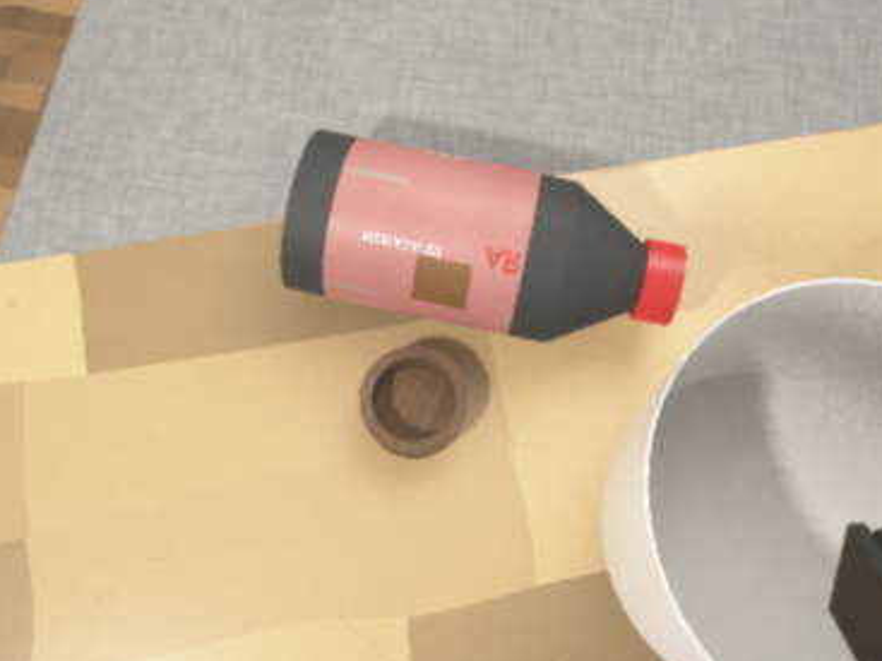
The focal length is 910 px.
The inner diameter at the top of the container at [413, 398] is 30 mm.
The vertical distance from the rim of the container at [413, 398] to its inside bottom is 14 mm.
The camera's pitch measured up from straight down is 16 deg.
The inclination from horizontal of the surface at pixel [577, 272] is 40 deg.
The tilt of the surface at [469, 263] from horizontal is 34 deg.
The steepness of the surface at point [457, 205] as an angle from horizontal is 1 deg.
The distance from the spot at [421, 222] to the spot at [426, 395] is 72 mm.
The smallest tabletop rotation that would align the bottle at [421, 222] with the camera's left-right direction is 12 deg.
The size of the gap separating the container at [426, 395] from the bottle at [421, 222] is 10 mm.
